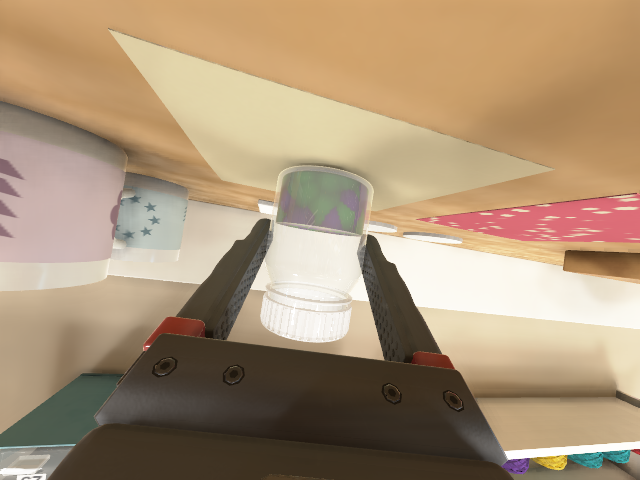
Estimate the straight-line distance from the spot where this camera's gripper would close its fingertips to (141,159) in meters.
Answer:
0.157

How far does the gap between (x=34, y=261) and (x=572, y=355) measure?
1124mm

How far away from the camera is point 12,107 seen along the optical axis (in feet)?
0.376

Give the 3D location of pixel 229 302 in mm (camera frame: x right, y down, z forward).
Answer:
(-34, 24, 86)

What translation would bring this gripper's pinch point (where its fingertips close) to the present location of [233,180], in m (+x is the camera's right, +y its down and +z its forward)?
(-0.076, -0.052, 0.039)

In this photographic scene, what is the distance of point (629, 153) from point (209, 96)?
5.77 inches

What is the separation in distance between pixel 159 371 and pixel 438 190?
6.25 inches

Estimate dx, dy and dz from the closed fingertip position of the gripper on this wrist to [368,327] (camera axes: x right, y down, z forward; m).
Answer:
(0.116, 0.207, 0.363)

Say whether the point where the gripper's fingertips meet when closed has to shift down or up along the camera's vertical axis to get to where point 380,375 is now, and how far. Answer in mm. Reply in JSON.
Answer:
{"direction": "down", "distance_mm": 36}

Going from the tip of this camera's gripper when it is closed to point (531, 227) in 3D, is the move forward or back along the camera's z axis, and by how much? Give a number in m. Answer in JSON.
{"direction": "forward", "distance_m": 0.041}

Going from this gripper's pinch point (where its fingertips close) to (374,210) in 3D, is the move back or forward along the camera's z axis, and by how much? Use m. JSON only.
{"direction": "forward", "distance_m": 0.078}

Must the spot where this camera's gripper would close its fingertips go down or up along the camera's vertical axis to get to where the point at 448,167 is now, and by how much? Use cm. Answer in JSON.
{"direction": "up", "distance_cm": 3.3}

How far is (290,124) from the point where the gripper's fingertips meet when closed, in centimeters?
8.9

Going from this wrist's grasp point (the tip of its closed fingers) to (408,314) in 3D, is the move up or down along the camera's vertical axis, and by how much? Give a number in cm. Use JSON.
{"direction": "down", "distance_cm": 3.3}

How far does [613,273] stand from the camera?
0.895ft

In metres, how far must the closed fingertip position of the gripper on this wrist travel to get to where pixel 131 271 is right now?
0.391

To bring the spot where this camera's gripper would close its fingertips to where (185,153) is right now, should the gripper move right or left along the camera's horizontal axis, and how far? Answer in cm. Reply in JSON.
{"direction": "left", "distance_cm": 8.7}

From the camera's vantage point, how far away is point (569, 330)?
0.680 metres

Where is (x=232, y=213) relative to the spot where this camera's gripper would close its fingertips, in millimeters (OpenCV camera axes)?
(-161, -47, 255)

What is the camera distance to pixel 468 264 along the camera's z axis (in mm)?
546
